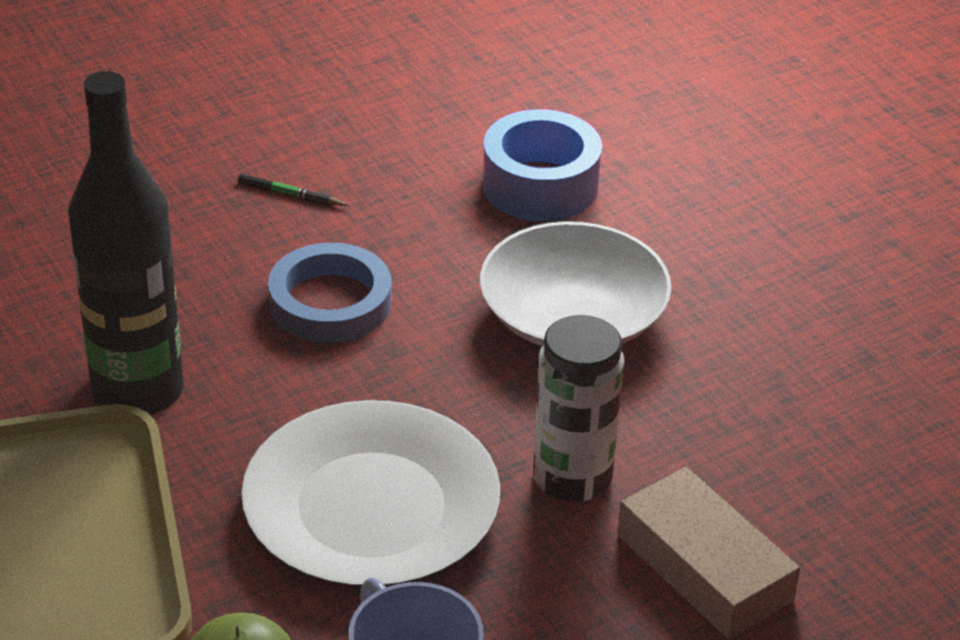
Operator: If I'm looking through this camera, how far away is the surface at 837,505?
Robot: 5.4 feet
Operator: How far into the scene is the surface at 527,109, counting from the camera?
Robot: 6.7 feet
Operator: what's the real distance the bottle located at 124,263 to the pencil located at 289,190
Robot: 1.1 feet
